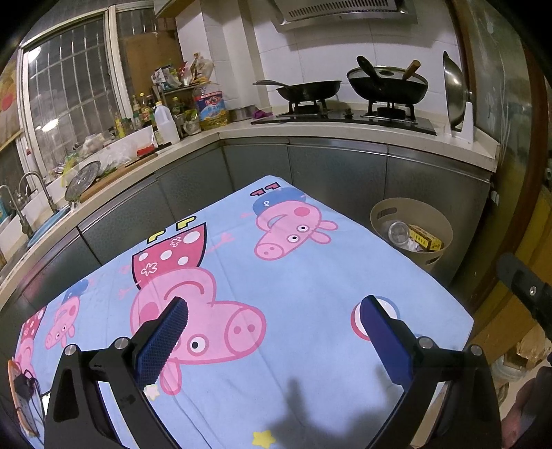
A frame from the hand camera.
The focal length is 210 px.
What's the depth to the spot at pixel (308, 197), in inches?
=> 19.1
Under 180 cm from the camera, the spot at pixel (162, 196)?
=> Yes.
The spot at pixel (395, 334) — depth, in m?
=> 0.072
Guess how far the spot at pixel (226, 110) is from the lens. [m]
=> 1.123
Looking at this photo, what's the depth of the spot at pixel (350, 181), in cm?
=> 68.9
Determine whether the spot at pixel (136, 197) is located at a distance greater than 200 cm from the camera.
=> No.
